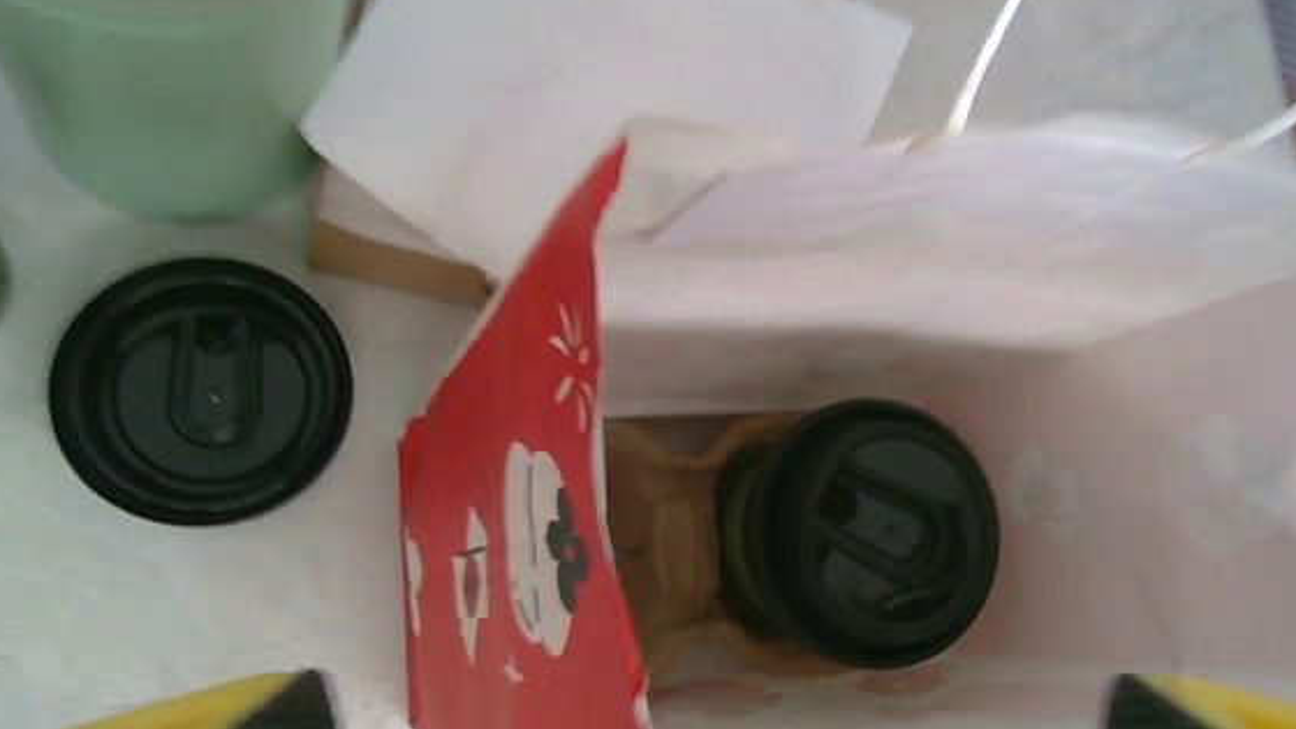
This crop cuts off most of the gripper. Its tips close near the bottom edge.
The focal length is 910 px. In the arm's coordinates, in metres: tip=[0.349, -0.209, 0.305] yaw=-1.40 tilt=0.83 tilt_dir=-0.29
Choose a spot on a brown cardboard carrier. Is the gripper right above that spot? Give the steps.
Brown cardboard carrier: pixel (669, 517)
Where the gripper would land: (609, 702)
Gap right in the picture ≈ 0.098 m
Gap up in the picture ≈ 0.052 m
Picture right, in the arm's axes = (cos(yaw), sin(yaw)) = (cos(-1.40), sin(-1.40)) = (0.170, -0.985)
Picture up, in the arm's axes = (-sin(yaw), cos(yaw)) = (0.985, 0.170)
Move = gap right × picture right + gap up × picture up = 0.098 × (0.170, -0.985) + 0.052 × (0.985, 0.170) = (0.068, -0.088) m
Target = tip + move = (0.349, -0.209) + (0.068, -0.088) = (0.417, -0.297) m
Distance to move = √(0.068² + (-0.088)²) = 0.111 m
Lined up (within 0.02 m)? 0.111 ≥ 0.02, so no
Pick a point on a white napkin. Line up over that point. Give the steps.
White napkin: pixel (600, 31)
Where the gripper would land: (609, 702)
Gap right in the picture ≈ 0.058 m
Gap up in the picture ≈ 0.249 m
Picture right, in the arm's axes = (cos(yaw), sin(yaw)) = (cos(-1.40), sin(-1.40)) = (0.170, -0.985)
Picture up, in the arm's axes = (-sin(yaw), cos(yaw)) = (0.985, 0.170)
Move = gap right × picture right + gap up × picture up = 0.058 × (0.170, -0.985) + 0.249 × (0.985, 0.170) = (0.255, -0.015) m
Target = tip + move = (0.349, -0.209) + (0.255, -0.015) = (0.604, -0.224) m
Distance to move = √(0.255² + (-0.015)²) = 0.255 m
Lined up before moving (within 0.02 m)? 0.255 ≥ 0.02, so no
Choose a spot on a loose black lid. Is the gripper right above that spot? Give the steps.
Loose black lid: pixel (200, 387)
Where the gripper would land: (609, 702)
Gap right in the picture ≈ -0.070 m
Gap up in the picture ≈ 0.091 m
Picture right, in the arm's axes = (cos(yaw), sin(yaw)) = (cos(-1.40), sin(-1.40)) = (0.170, -0.985)
Picture up, in the arm's axes = (-sin(yaw), cos(yaw)) = (0.985, 0.170)
Move = gap right × picture right + gap up × picture up = -0.070 × (0.170, -0.985) + 0.091 × (0.985, 0.170) = (0.078, 0.084) m
Target = tip + move = (0.349, -0.209) + (0.078, 0.084) = (0.427, -0.125) m
Distance to move = √(0.078² + 0.084²) = 0.115 m
Lined up (within 0.02 m)? 0.115 ≥ 0.02, so no
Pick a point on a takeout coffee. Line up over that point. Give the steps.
Takeout coffee: pixel (859, 526)
Where the gripper would land: (609, 702)
Gap right in the picture ≈ 0.128 m
Gap up in the picture ≈ 0.042 m
Picture right, in the arm's axes = (cos(yaw), sin(yaw)) = (cos(-1.40), sin(-1.40)) = (0.170, -0.985)
Picture up, in the arm's axes = (-sin(yaw), cos(yaw)) = (0.985, 0.170)
Move = gap right × picture right + gap up × picture up = 0.128 × (0.170, -0.985) + 0.042 × (0.985, 0.170) = (0.063, -0.119) m
Target = tip + move = (0.349, -0.209) + (0.063, -0.119) = (0.412, -0.328) m
Distance to move = √(0.063² + (-0.119)²) = 0.135 m
Lined up before moving (within 0.02 m)? 0.135 ≥ 0.02, so no
